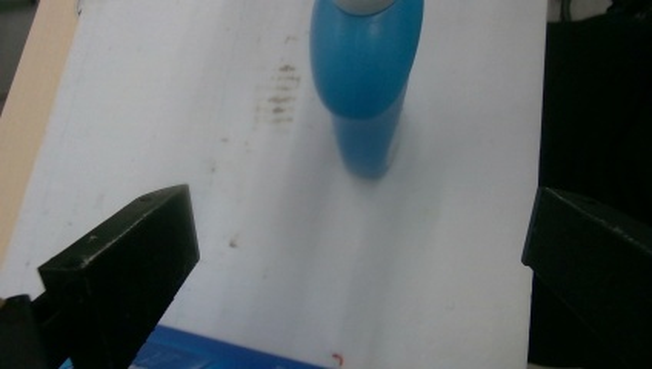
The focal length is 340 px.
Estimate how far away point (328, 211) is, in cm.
30.3
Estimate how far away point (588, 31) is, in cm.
36.8
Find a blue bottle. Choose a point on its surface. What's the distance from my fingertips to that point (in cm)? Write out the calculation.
Where the fingertips would meet: at (354, 206), depth ≈ 11.4 cm
Blue bottle: at (365, 33), depth ≈ 14.1 cm
Forward = object depth − fingertip depth = 14.1 − 11.4 = 2.7 cm
Right of the fingertips ≈ 0.7 cm
Down from the fingertips ≈ -7.2 cm
Distance = √(forward² + right² + down²) = √(2.7² + 0.7² + (-7.2)²) = 7.7 cm
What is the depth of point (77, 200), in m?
0.346
